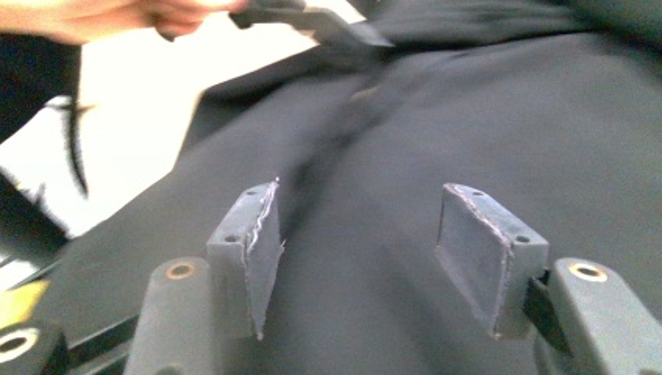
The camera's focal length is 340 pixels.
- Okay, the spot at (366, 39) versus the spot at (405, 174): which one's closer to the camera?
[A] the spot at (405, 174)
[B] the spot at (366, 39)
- [A]
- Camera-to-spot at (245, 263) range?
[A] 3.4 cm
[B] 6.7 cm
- [B]
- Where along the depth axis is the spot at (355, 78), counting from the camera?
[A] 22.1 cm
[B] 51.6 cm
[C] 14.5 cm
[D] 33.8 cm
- [A]
